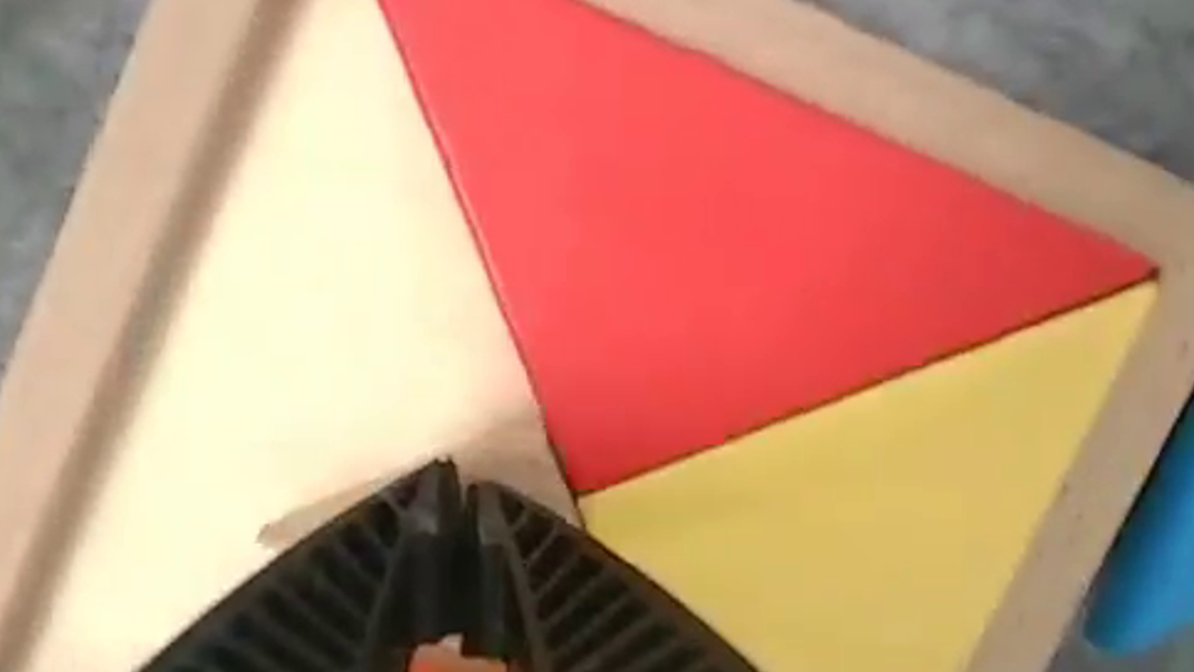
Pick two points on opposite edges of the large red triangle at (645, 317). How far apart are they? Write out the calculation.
Actual size ≈ 4.8 cm
Endpoints: (571, 483), (753, 80)
Apparent size = sqrt((753 - 571)^2 + (483 - 80)^2) = 442 px
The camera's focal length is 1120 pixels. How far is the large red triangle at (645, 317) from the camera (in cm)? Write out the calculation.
Distance from the camera = focal length * actual size / apparent size = 1120 * 4.8 / 442 = 12.2 cm
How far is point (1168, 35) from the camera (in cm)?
12.9
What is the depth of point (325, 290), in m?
0.128
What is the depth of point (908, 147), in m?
0.121
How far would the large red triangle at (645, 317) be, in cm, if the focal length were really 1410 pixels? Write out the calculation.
Distance from the camera = focal length * actual size / apparent size = 1410 * 4.8 / 442 = 15.3 cm
